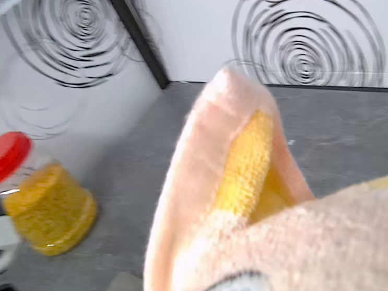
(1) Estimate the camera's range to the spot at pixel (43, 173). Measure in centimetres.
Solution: Roughly 64.0 cm.
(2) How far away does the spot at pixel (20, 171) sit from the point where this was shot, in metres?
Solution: It's about 0.588 m away.
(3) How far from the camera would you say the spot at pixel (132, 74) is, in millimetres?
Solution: Roughly 949 mm from the viewpoint.
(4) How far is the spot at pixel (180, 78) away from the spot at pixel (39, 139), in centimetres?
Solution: My estimate is 38.4 cm.
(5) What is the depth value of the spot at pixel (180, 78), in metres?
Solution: Estimated at 0.971 m.
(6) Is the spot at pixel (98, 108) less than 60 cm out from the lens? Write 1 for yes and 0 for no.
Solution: 0
